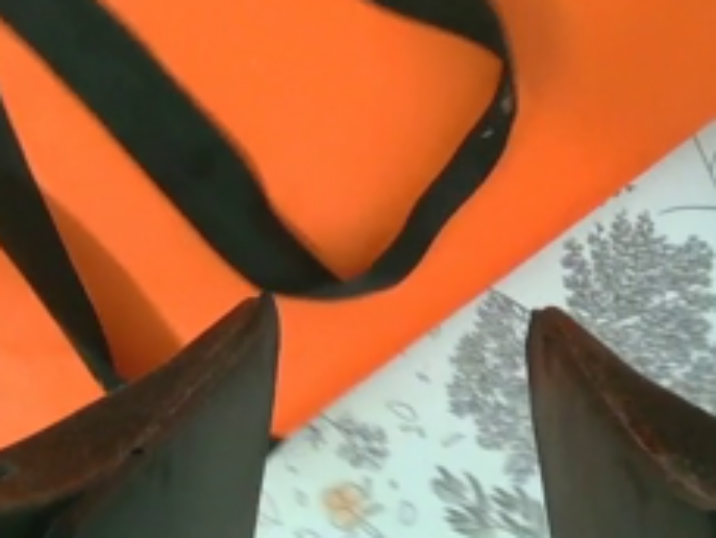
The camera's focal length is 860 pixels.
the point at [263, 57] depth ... 25 cm
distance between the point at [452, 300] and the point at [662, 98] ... 9 cm
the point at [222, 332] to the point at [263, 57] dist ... 14 cm
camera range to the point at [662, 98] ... 25 cm
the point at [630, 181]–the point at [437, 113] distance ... 7 cm
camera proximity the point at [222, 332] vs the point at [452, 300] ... The point at [222, 332]
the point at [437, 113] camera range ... 25 cm
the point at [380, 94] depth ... 25 cm
